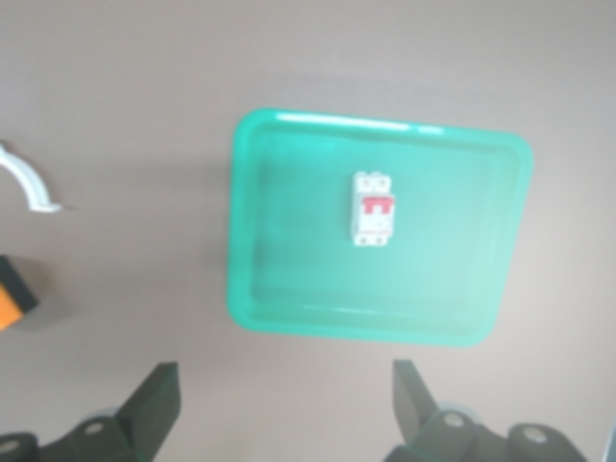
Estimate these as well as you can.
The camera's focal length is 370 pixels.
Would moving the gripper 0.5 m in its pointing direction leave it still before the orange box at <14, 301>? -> No.
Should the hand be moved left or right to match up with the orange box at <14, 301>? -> Left.
